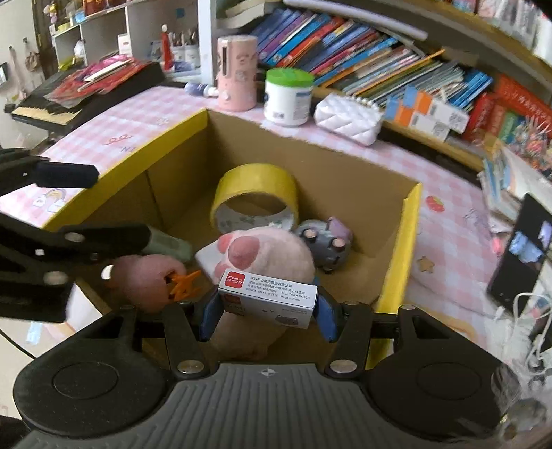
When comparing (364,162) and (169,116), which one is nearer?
(364,162)

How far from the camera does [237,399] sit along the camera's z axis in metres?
0.04

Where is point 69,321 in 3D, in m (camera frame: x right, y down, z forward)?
(-0.221, 0.104, 0.199)

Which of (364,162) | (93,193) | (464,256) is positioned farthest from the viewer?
(464,256)

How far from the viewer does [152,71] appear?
24.47 inches

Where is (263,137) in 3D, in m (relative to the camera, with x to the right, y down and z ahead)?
(-0.012, -0.088, 0.251)

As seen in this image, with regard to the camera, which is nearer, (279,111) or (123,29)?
(279,111)

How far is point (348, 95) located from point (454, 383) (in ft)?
2.00

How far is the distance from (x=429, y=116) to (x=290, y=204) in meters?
0.41

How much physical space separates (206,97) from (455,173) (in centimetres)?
59.5

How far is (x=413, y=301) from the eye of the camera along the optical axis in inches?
9.96

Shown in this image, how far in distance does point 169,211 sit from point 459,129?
1.797 feet

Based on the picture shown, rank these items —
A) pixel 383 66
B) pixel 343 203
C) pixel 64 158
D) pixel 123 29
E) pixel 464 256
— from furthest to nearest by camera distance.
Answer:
1. pixel 123 29
2. pixel 383 66
3. pixel 64 158
4. pixel 464 256
5. pixel 343 203

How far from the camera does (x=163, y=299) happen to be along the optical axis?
197 mm

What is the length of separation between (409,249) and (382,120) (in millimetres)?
369

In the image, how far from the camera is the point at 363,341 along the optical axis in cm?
6.7

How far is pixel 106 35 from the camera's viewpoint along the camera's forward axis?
0.77m

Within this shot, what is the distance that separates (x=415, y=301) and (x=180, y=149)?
1.003 ft

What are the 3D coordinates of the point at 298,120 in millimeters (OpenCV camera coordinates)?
(43, -198, 469)

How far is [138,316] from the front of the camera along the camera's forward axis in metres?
0.08

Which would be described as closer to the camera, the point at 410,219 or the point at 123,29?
the point at 410,219

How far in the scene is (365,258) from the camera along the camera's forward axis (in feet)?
0.93

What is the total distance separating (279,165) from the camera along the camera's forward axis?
26.4cm
